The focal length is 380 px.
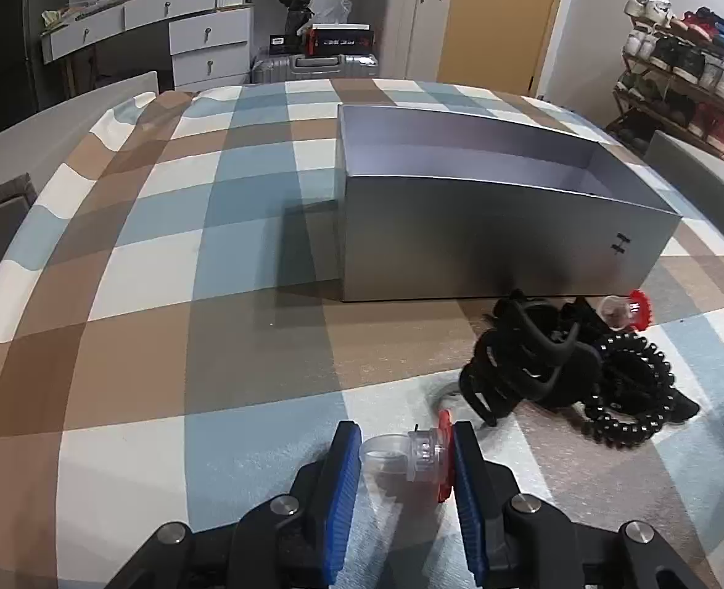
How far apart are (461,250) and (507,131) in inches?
4.48

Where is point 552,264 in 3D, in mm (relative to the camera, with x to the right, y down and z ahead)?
(93, -17, 170)

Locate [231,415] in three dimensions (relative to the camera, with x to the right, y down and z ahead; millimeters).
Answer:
(-50, 44, 133)

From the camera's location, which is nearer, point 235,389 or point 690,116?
point 235,389

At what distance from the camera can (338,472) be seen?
87 mm

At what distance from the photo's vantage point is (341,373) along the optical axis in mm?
149

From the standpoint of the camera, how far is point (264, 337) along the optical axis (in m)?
0.160

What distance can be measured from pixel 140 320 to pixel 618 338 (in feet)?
0.730

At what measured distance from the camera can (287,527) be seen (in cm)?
6.9

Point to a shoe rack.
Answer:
(694, 72)

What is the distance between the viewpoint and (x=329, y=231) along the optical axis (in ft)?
0.714

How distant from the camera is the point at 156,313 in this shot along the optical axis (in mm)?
168

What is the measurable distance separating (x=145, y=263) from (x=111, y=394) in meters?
0.085

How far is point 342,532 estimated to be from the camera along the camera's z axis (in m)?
0.076

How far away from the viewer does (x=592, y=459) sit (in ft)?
0.397

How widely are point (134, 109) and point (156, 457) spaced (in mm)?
449

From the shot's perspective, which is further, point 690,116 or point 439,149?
point 690,116
